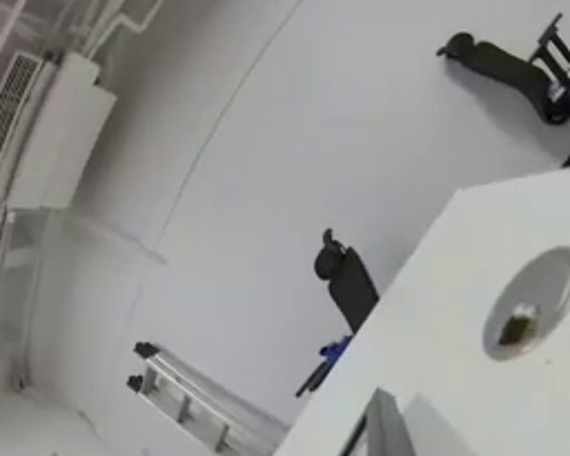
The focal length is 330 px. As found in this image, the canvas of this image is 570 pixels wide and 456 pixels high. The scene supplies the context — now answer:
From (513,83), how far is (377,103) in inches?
34.33

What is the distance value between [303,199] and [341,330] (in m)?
0.952

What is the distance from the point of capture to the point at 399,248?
2.206m

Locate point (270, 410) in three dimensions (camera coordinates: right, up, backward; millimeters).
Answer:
(-177, -1396, -2410)

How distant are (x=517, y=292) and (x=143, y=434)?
344.9cm

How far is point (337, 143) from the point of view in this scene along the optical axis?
92.57 inches

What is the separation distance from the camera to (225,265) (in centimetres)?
253.4

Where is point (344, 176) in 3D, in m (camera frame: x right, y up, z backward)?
(0.383, 0.352, -2.330)

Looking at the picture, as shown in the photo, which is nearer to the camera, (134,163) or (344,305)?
(344,305)

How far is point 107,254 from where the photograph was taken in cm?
281.4

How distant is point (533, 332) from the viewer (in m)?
0.114

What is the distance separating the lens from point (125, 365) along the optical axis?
9.059ft

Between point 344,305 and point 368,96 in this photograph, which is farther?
point 368,96

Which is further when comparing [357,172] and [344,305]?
[357,172]

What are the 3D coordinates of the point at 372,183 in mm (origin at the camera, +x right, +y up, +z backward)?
(570, 314, -2276)

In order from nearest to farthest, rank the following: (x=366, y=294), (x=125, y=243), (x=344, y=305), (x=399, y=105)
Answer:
1. (x=366, y=294)
2. (x=344, y=305)
3. (x=399, y=105)
4. (x=125, y=243)

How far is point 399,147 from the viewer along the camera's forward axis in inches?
88.16

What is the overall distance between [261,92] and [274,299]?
1458 millimetres

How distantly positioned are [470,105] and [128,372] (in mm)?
3370

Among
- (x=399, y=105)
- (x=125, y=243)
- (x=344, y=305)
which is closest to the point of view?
(x=344, y=305)

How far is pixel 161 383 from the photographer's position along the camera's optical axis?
2631mm

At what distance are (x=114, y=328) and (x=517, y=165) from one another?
10.998 ft

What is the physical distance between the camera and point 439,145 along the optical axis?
2168 millimetres
